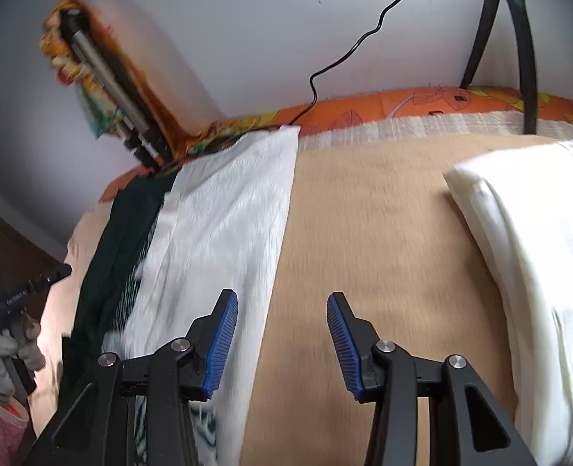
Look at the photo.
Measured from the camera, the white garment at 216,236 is 8 inches away.
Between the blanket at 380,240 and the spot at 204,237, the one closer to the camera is the blanket at 380,240.
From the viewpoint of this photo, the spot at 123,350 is 7 inches away.
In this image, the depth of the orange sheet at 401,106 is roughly 9 inches.
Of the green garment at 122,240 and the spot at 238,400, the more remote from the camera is the green garment at 122,240.
